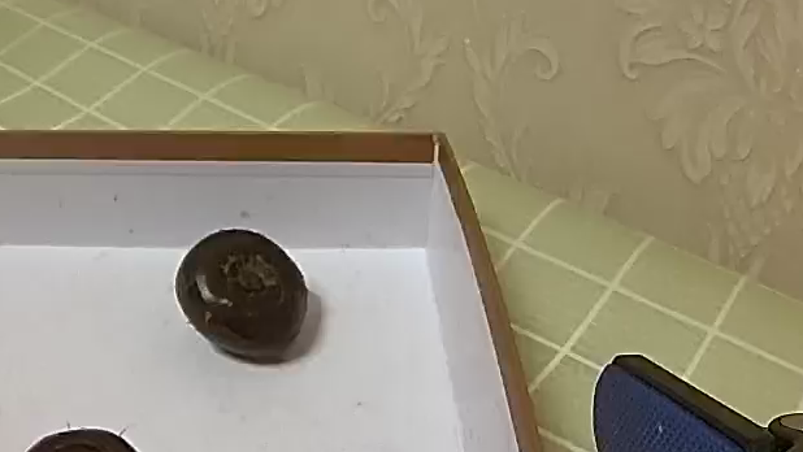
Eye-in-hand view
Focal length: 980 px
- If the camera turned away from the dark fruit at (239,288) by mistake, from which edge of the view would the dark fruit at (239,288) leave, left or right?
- left
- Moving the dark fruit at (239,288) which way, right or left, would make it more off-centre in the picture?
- left
